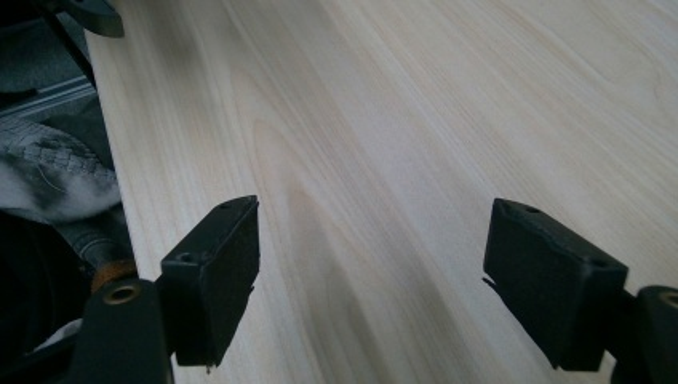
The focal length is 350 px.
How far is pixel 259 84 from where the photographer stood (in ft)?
0.588

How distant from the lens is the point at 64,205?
0.212 m

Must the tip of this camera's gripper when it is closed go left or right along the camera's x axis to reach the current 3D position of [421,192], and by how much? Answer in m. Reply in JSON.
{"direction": "right", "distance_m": 0.026}

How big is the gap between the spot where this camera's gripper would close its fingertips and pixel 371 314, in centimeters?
4.1

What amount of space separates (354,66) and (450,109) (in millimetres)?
54

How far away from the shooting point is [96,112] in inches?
12.11

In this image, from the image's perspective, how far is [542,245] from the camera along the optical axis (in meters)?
0.075

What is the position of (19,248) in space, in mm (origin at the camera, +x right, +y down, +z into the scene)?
(-189, 34, 205)

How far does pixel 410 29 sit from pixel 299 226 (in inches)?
5.00

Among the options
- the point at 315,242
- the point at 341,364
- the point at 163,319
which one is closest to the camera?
the point at 163,319

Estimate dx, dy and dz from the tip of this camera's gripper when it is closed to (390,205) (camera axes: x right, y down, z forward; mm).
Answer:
(13, -1, 33)

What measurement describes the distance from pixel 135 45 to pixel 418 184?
17.8cm

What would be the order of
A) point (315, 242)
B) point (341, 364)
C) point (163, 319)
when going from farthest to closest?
point (315, 242), point (341, 364), point (163, 319)

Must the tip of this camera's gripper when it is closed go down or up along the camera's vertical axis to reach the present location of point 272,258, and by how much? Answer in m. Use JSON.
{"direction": "down", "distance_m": 0.020}

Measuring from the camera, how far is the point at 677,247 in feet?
0.430

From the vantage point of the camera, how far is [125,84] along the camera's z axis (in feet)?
0.607

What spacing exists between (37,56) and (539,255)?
1516 millimetres

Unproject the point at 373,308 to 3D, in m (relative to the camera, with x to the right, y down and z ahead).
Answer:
(0.013, 0.043, 0.127)

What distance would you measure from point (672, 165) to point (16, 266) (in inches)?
13.38

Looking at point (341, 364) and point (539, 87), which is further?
point (539, 87)

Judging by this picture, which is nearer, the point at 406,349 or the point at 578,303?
the point at 578,303

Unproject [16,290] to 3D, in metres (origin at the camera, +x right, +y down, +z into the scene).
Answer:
(-0.186, 0.057, 0.200)

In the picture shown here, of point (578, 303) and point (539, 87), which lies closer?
point (578, 303)

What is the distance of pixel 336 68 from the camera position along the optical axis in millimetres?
181

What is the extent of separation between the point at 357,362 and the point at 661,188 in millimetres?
142

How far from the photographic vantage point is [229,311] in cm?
7.6

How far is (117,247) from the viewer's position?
221mm
